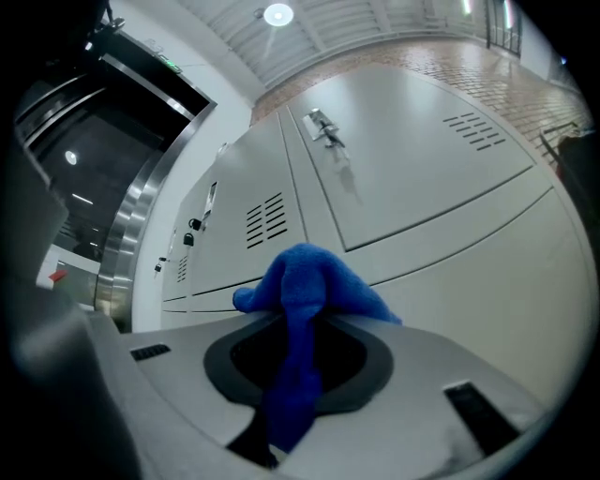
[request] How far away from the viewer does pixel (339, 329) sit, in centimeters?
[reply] about 6.7 cm
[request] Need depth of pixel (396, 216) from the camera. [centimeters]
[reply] about 10.0 cm
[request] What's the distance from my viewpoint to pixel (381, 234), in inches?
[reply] about 4.0 in
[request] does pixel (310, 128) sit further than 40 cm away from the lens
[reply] no
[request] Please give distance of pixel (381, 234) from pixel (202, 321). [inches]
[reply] about 10.9 in
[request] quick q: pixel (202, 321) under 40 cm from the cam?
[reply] yes
